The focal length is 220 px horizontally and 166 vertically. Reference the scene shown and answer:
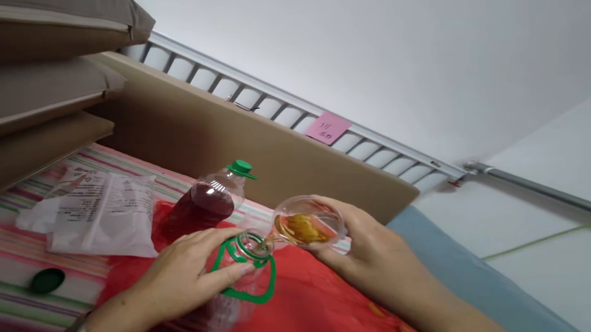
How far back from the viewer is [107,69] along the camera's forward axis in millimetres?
403

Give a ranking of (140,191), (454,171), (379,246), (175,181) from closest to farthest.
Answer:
(379,246), (140,191), (175,181), (454,171)

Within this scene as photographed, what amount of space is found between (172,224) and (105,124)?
1.385ft

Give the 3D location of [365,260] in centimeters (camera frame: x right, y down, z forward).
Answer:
(5.2, 10.3, 22.1)

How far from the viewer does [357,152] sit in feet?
3.840

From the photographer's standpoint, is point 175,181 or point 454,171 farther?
point 454,171

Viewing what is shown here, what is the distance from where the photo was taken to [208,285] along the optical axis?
192 millimetres

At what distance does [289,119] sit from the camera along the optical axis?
998mm

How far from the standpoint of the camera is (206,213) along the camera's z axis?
0.453 metres

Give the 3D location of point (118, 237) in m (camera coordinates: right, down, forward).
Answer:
(-0.319, 0.183, 0.345)

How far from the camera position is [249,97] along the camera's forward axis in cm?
88.9

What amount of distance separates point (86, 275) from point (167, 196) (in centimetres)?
32.2

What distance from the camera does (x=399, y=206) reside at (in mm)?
1224

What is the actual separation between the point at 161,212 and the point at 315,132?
2.467 feet

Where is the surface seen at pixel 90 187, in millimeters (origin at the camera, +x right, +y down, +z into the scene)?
(-442, 68, 386)

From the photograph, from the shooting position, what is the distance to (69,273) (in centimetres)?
26.6

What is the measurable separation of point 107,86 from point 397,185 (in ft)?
3.788

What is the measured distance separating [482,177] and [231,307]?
1.517m

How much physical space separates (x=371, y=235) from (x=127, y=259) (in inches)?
16.12

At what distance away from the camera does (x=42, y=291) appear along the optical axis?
22.9 centimetres

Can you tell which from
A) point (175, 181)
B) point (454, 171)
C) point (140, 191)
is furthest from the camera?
point (454, 171)
